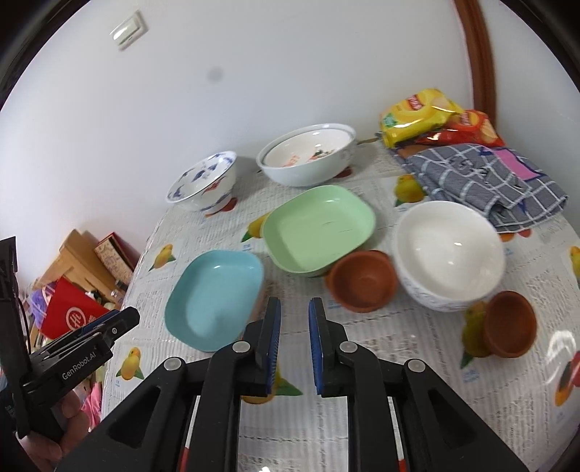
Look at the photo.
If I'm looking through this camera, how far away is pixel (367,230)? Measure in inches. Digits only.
11.3
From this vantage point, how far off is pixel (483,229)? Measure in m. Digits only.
0.176
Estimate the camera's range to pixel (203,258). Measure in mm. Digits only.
323
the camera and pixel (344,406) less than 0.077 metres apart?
no
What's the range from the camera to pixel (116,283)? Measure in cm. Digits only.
57.6
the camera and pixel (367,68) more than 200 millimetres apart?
yes
